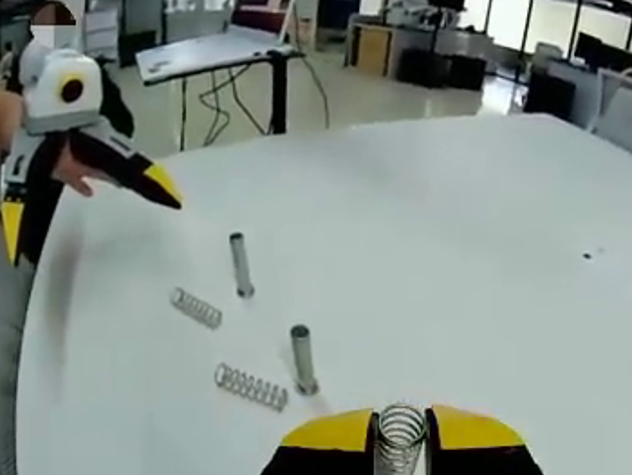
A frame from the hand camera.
Which of these two is further from the camera: point column 340, row 112, point column 309, row 152?
Answer:
point column 340, row 112
Which of these two is further from the camera: point column 371, row 102, point column 522, row 428?
Answer:
point column 371, row 102
Which of these two is further from the camera: point column 553, row 264, point column 268, row 439?
Answer:
point column 553, row 264
Is point column 120, row 423 out past 120 mm from the camera?
Answer:
Yes
Can you measure point column 120, row 423 to point column 522, row 428 in millimetres?
Answer:
274
